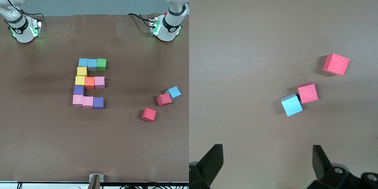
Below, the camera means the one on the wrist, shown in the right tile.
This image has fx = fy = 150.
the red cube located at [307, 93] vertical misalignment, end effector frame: 1.5 inches up
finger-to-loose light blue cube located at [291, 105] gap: 15.7 inches
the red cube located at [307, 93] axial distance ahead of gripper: 15.3 inches
